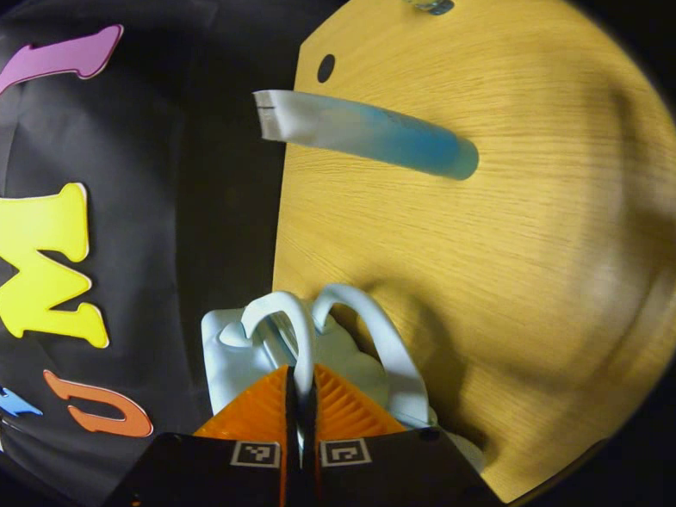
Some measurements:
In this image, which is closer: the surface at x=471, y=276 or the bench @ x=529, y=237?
The bench @ x=529, y=237.
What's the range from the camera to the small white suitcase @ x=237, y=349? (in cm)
~18.6 cm.
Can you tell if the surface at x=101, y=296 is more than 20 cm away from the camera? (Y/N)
Y.
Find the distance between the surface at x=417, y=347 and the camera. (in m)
~0.215 m.
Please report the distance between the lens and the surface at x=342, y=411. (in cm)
~9.3 cm.
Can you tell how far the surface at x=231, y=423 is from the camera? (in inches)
~3.0 in.
